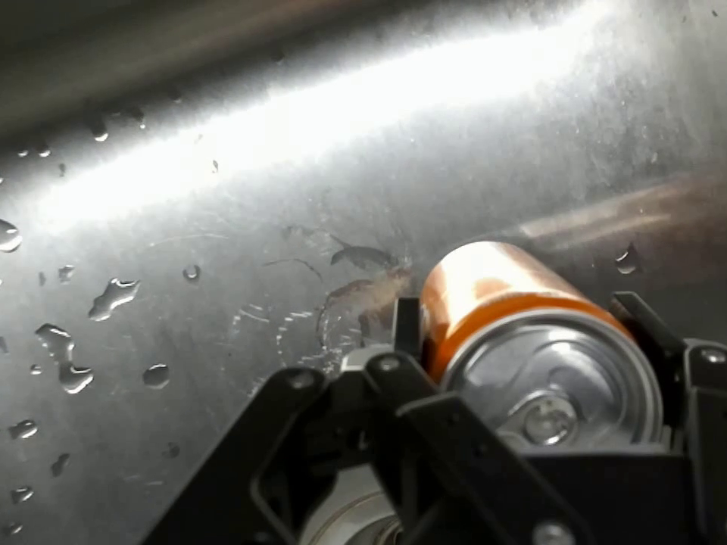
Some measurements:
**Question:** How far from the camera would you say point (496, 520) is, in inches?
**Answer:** 2.8 inches

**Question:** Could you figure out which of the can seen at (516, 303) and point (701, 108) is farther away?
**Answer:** point (701, 108)

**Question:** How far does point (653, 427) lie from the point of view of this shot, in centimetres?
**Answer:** 12.5 centimetres

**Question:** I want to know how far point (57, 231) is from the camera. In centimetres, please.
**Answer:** 23.5 centimetres

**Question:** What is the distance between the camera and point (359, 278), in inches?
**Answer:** 8.8 inches

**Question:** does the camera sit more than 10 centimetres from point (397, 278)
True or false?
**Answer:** true

